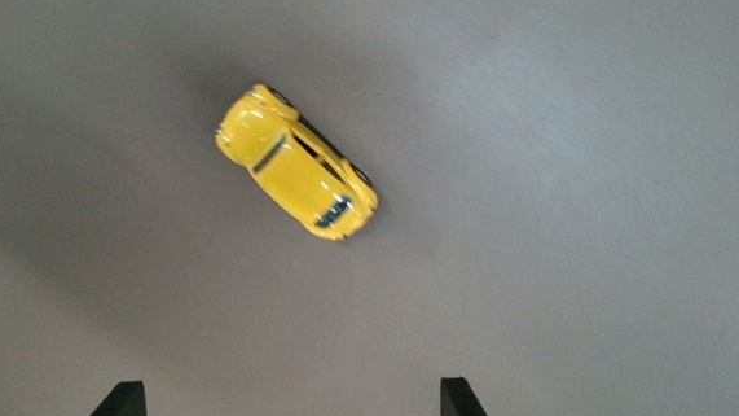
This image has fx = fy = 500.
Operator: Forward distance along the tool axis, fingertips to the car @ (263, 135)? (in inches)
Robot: 5.2
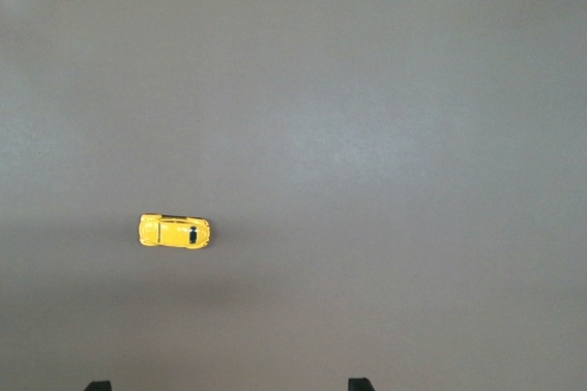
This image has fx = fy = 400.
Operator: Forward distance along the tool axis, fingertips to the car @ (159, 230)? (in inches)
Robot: 16.6
